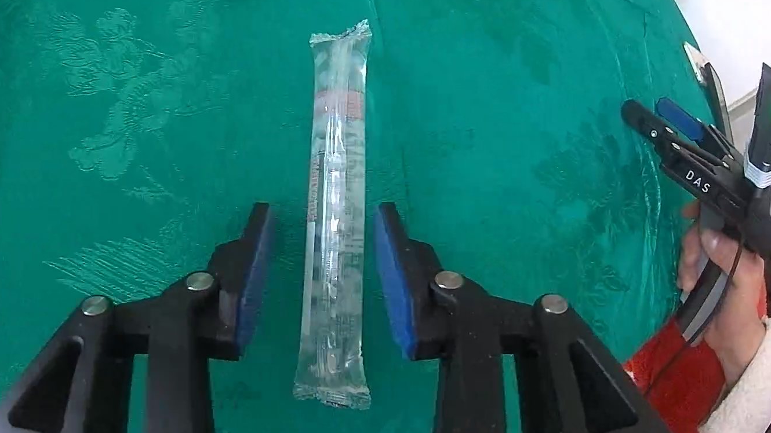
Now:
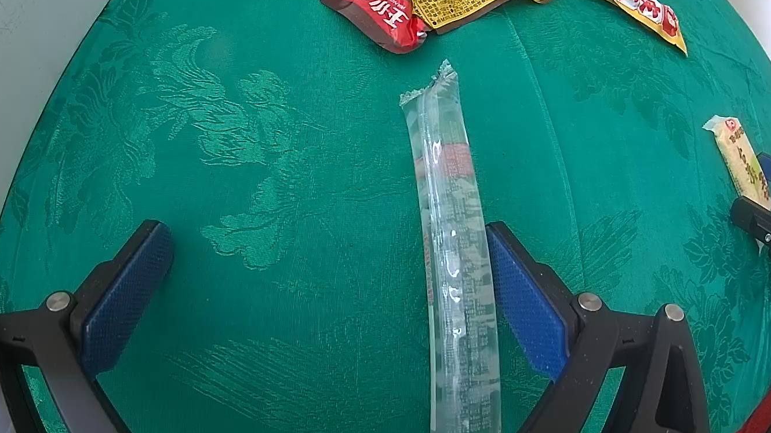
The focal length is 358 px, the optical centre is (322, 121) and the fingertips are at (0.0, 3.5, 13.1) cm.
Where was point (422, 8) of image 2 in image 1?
out of view
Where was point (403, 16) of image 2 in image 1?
out of view
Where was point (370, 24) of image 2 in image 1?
out of view
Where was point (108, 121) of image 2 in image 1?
out of view
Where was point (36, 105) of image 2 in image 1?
out of view
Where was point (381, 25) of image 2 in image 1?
out of view
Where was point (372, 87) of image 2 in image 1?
[208, 15]
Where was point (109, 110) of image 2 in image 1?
out of view
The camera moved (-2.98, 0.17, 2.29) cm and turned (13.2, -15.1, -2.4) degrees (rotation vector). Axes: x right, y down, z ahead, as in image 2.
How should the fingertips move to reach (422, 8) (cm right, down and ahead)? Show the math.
Same point in image 1: out of view, so can't triangulate
Depth by eye ≈ 17.4 cm
Right of the camera ≈ 5.2 cm
Down from the camera ≈ -5.9 cm
From the fingertips = (right, down, depth) - fingertips = (5.2, -5.9, 17.4) - (0.0, 3.5, 13.1) = (5.2, -9.4, 4.3) cm
Between the fingers? no
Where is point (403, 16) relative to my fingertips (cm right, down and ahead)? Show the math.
Same point in image 1: out of view, so can't triangulate
Depth by eye ≈ 16.2 cm
Right of the camera ≈ 3.9 cm
Down from the camera ≈ -5.0 cm
From the fingertips = (right, down, depth) - fingertips = (3.9, -5.0, 16.2) - (0.0, 3.5, 13.1) = (3.9, -8.5, 3.1) cm
Between the fingers? no
